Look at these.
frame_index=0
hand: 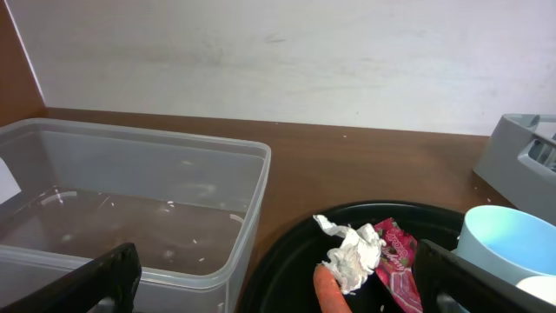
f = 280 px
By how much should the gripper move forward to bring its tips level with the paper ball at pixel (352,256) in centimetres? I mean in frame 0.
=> 14.0 centimetres
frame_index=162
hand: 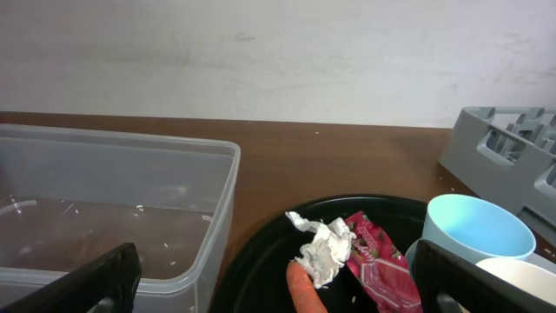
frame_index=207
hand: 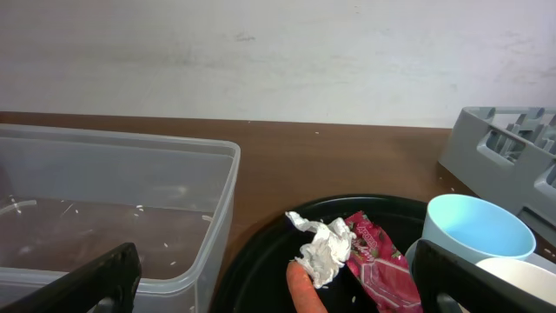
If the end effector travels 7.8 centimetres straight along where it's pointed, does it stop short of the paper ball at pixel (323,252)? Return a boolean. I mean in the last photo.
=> true
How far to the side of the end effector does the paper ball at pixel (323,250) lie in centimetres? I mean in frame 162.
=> 4.7 centimetres to the right
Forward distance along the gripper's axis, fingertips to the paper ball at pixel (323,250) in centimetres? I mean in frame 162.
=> 14.4 centimetres
